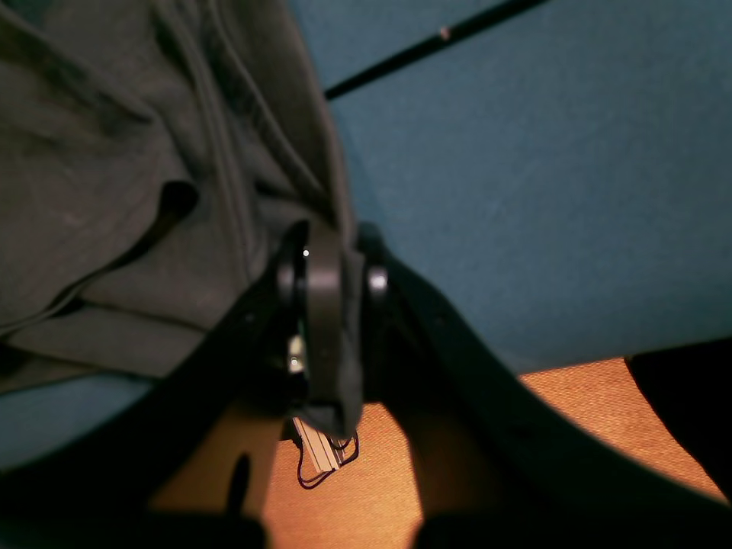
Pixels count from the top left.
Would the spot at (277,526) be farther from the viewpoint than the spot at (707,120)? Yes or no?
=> yes
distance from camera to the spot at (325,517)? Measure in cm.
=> 104.6 cm
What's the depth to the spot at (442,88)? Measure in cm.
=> 11.7 cm
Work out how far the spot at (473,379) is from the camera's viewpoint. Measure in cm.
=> 6.6 cm
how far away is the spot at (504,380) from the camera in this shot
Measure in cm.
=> 6.6 cm
